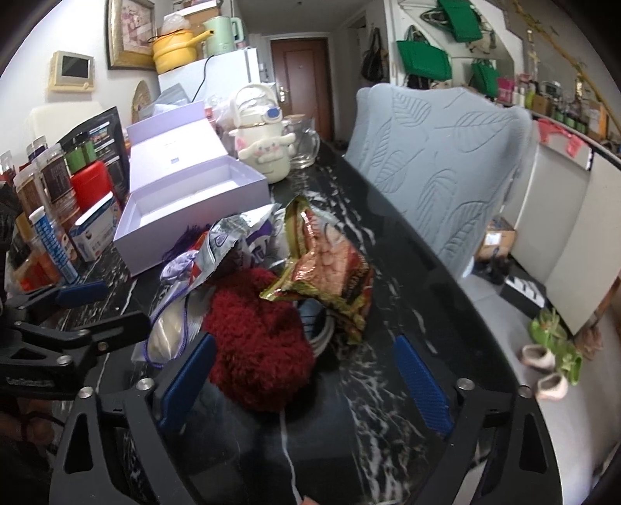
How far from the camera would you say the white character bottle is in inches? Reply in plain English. Measured from the camera, the white character bottle is 14.2 inches away.
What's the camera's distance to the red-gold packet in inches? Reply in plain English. The red-gold packet is at a depth of 5.7 inches.
